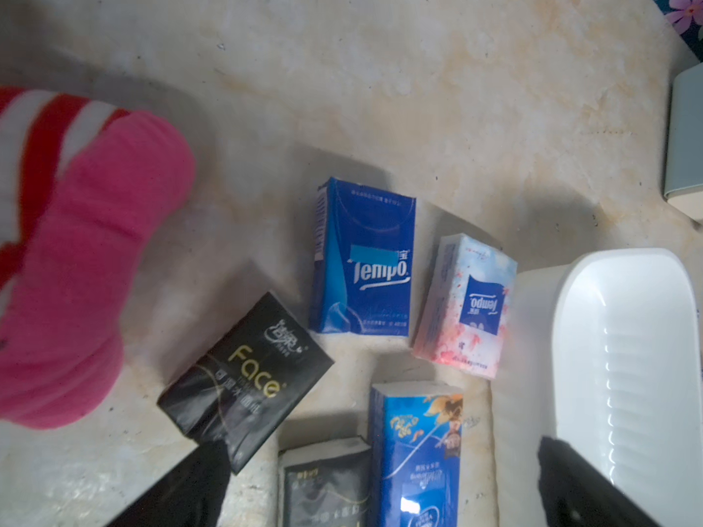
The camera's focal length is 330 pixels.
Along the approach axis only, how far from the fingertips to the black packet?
3.1cm

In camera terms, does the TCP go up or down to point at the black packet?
down

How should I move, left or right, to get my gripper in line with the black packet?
left

